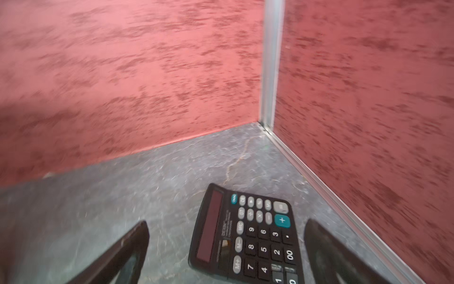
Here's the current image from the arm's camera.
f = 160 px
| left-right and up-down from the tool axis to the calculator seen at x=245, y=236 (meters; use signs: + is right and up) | (0.032, -0.131) |
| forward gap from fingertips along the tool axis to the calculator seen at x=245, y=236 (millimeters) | 81 |
